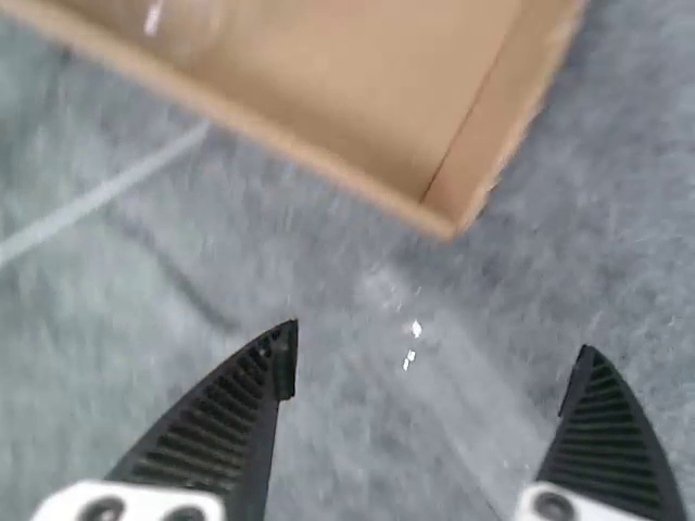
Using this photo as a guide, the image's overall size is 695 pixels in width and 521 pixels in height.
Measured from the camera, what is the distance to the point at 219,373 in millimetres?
110

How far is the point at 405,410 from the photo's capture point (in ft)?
0.690

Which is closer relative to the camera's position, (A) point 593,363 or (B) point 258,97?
(A) point 593,363

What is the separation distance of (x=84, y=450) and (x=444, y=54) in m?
0.216

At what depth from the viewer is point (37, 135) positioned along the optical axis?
7.27 inches

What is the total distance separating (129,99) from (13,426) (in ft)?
0.446

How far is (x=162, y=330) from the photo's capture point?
7.71 inches

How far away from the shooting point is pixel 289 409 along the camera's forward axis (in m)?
0.204

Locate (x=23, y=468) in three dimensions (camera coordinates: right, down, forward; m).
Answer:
(-0.134, 0.082, 0.195)

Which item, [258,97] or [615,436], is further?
[258,97]

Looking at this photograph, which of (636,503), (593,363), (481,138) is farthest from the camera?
(481,138)

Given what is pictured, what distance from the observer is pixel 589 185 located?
212 mm

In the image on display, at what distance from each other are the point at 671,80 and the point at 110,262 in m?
0.246

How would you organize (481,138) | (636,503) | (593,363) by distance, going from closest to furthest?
(636,503) → (593,363) → (481,138)

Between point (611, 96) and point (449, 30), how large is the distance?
0.076 m

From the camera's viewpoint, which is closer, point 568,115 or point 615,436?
point 615,436

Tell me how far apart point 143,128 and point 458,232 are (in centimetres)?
12.8

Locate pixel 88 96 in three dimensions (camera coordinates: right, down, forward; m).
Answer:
(-0.102, -0.063, 0.186)

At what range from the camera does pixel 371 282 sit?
0.204 m

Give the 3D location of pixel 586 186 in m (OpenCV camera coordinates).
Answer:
(0.098, -0.033, 0.212)

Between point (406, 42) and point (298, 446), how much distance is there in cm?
17.2

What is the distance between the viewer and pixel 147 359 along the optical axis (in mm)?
196

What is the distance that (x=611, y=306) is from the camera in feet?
0.716
